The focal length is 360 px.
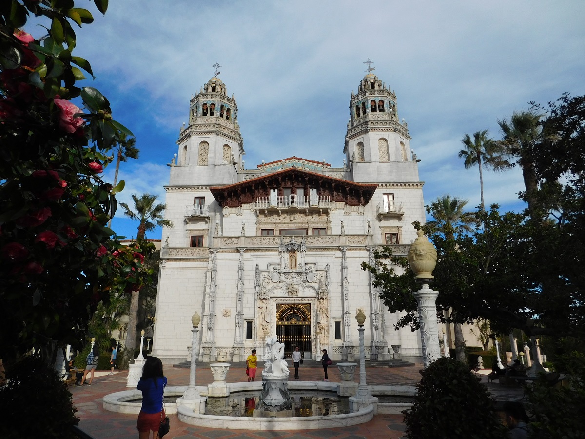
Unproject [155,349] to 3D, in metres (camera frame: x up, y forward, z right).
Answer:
(-10.73, 29.98, -11.26)

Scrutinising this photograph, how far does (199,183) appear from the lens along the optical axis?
3631cm

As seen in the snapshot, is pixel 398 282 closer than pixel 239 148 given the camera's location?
Yes

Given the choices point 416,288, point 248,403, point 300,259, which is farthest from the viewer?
point 300,259

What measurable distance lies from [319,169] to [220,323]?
73.0 ft

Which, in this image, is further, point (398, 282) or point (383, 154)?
point (383, 154)

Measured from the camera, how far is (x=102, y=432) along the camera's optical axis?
904cm

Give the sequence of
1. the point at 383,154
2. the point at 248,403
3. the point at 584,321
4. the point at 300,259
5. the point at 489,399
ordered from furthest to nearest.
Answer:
the point at 383,154 > the point at 300,259 > the point at 248,403 > the point at 584,321 > the point at 489,399

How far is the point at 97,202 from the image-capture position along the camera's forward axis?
386 centimetres

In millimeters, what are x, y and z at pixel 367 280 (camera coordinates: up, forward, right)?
(-4989, 29703, 6142)

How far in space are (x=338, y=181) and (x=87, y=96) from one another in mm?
31555

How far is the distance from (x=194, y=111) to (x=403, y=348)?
31.2 meters

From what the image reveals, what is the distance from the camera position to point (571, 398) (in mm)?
3809

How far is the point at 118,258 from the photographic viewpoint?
5473 millimetres

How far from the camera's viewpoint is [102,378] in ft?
70.8

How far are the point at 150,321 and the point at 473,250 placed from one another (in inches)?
1696

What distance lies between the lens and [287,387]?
14094 mm

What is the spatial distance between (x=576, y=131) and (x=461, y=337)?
20580 millimetres

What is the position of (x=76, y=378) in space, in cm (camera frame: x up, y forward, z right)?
(-785, 1802, -1067)

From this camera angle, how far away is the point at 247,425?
944 cm

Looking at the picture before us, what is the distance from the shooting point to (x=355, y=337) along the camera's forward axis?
28.3 meters

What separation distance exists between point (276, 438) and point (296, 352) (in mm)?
11129
